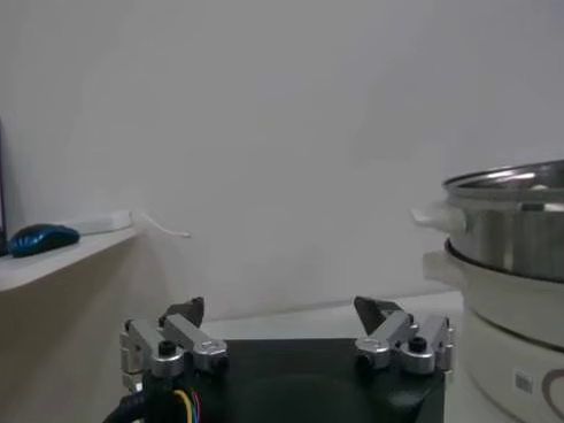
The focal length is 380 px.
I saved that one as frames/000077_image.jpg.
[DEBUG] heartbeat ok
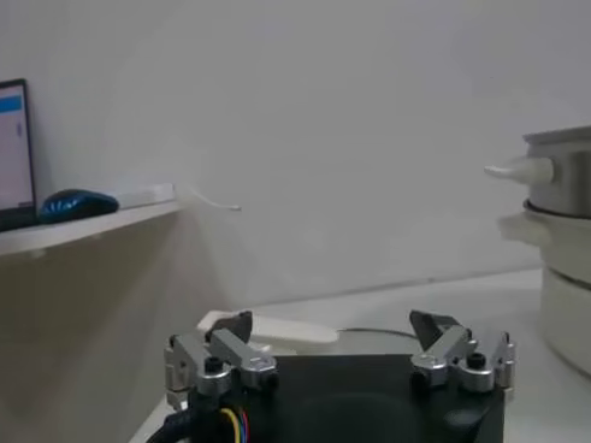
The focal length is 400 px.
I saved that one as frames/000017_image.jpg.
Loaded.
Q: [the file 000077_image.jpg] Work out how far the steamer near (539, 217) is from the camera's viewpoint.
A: about 30.7 centimetres
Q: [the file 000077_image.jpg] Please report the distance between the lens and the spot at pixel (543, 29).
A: about 66.7 centimetres
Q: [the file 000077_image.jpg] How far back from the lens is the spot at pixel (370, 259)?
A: about 71.3 centimetres
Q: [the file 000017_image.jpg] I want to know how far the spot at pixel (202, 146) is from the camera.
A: about 68.7 centimetres
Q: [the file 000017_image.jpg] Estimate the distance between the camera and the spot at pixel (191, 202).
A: about 70.2 centimetres
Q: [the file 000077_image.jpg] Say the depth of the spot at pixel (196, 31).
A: about 66.8 centimetres
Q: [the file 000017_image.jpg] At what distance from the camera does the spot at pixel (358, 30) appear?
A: about 64.1 centimetres
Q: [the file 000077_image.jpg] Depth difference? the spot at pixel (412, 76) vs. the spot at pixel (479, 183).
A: about 19.1 centimetres
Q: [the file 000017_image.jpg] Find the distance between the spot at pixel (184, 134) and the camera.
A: about 68.7 centimetres
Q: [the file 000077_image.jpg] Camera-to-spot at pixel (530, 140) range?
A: about 68.6 centimetres
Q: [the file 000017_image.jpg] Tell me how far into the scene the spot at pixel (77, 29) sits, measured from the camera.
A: about 68.1 centimetres
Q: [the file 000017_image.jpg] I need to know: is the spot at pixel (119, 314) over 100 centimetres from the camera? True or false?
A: false
